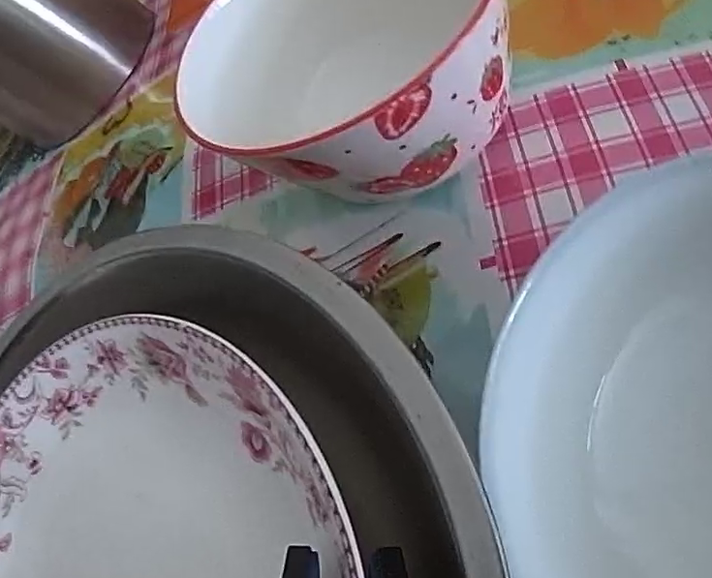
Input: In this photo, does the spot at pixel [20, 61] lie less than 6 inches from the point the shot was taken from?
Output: no
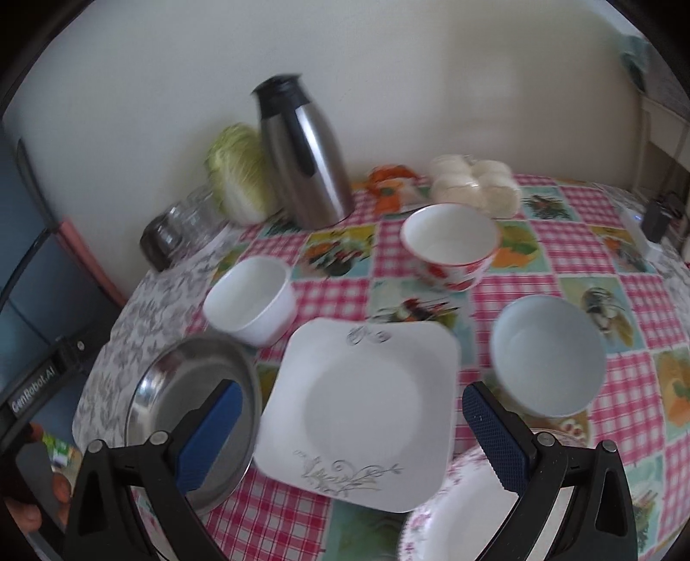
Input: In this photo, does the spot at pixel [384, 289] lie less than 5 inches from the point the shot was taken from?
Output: no
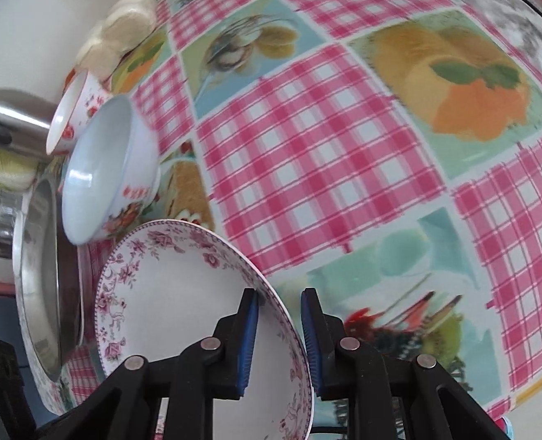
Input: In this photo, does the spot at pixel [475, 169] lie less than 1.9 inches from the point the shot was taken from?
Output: no
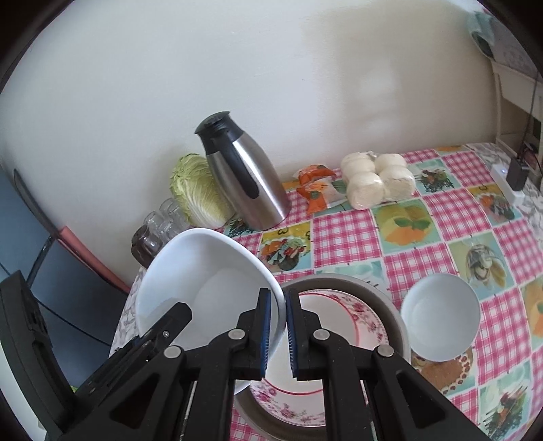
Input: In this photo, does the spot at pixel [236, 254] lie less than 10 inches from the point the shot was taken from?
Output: yes
